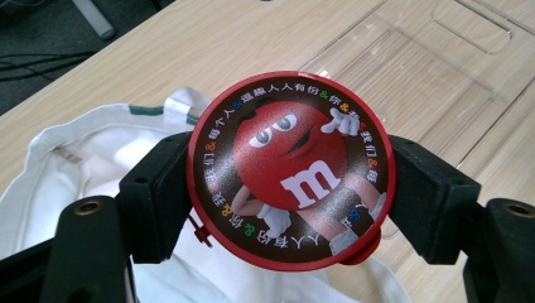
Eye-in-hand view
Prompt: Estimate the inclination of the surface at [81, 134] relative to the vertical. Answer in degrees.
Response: around 10 degrees

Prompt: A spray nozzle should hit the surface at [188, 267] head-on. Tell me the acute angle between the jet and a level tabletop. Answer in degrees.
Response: around 87 degrees

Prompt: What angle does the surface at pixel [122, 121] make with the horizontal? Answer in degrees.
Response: around 79 degrees

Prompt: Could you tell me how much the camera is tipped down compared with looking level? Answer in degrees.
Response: around 69 degrees

